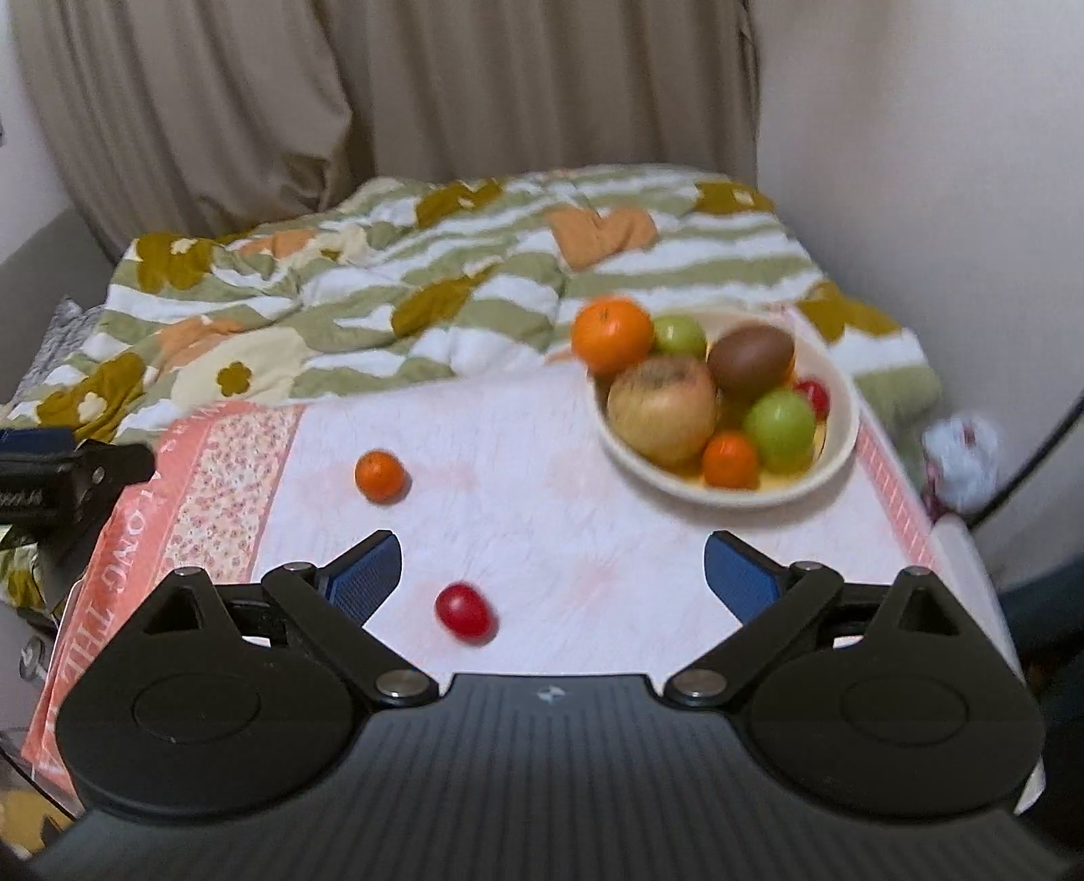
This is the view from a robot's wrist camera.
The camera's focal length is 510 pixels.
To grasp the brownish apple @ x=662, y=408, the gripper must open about 7.1 centimetres.
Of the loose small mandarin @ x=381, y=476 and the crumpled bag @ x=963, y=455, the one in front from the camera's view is the loose small mandarin.
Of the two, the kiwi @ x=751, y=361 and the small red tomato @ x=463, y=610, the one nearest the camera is the small red tomato.
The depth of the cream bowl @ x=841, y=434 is 31.1 centimetres.
